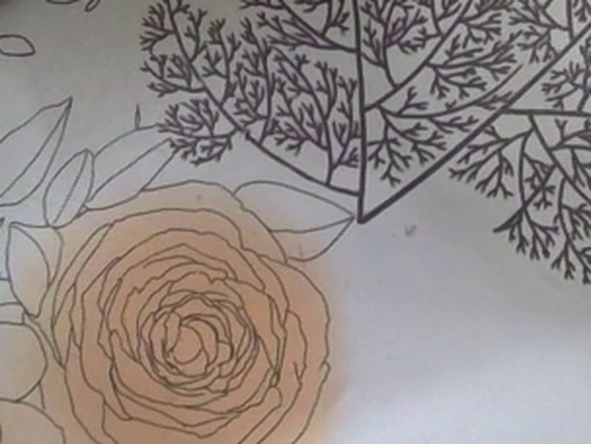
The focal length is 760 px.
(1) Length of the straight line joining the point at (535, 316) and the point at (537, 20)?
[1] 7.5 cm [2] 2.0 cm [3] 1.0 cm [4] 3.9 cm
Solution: 4
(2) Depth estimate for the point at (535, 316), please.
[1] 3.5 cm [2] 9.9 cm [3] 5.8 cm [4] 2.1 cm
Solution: 2
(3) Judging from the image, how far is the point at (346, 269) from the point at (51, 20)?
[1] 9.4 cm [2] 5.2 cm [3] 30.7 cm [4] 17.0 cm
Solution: 2
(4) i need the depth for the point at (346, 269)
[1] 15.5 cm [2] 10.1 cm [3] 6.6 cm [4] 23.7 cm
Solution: 2
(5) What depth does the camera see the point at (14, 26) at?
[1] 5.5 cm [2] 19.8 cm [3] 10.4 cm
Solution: 3
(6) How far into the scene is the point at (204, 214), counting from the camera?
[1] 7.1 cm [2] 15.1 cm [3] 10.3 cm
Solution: 3
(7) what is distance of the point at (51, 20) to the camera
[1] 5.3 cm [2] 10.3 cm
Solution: 2
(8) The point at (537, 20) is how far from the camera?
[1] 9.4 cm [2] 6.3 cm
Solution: 1
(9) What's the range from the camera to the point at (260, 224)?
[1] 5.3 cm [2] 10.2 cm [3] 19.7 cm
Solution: 2
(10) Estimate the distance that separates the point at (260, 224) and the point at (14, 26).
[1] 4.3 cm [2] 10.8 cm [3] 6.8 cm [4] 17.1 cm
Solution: 1
